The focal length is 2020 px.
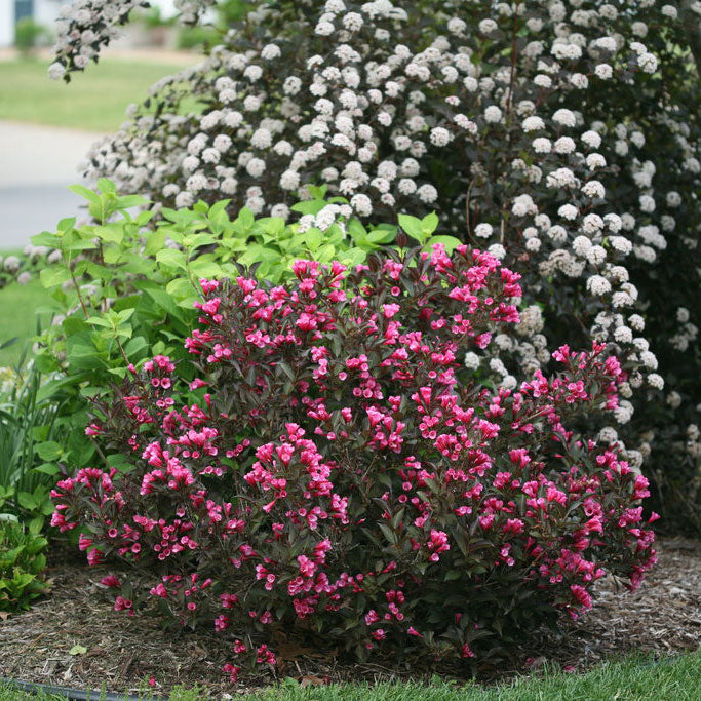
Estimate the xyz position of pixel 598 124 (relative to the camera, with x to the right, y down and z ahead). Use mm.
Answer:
(1077, -979, 8773)

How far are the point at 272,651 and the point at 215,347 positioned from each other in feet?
3.06

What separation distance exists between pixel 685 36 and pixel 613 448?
3.19 metres

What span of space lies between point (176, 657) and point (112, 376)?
124 cm

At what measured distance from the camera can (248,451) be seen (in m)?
6.33

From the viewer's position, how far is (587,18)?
28.8 feet

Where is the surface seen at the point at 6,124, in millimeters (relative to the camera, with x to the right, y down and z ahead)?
(-9136, -6000, 53781)

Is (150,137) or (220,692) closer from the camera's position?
(220,692)

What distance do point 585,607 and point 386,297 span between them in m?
1.20

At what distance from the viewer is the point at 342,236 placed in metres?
7.26

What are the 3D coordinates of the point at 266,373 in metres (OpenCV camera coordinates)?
(-0.26, 0.07, 6.18)

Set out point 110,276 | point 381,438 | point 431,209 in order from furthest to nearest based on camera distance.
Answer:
1. point 431,209
2. point 110,276
3. point 381,438

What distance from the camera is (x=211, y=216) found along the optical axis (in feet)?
24.9

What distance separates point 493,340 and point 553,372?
100 centimetres

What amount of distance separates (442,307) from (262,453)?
1346mm

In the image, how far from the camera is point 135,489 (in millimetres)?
6070

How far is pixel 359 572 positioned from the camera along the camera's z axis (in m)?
5.99

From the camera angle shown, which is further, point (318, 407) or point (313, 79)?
point (313, 79)

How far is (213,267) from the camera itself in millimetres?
6840

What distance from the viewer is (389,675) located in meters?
6.02

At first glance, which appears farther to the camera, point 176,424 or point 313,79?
point 313,79

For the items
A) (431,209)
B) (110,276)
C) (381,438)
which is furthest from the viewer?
(431,209)

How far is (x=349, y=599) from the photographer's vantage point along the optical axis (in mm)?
5793
